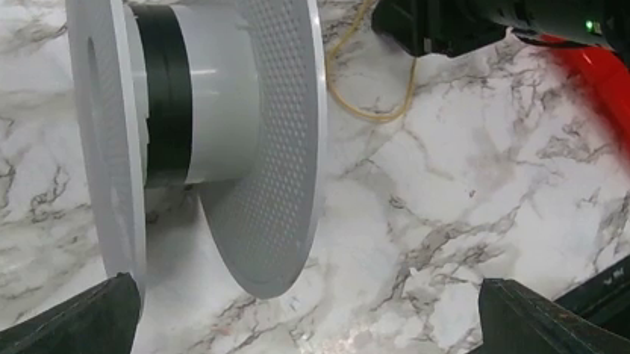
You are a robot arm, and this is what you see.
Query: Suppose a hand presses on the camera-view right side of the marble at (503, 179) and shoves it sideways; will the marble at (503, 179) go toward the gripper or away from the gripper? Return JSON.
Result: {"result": "toward the gripper"}
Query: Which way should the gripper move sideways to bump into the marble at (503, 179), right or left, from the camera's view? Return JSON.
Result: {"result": "right"}
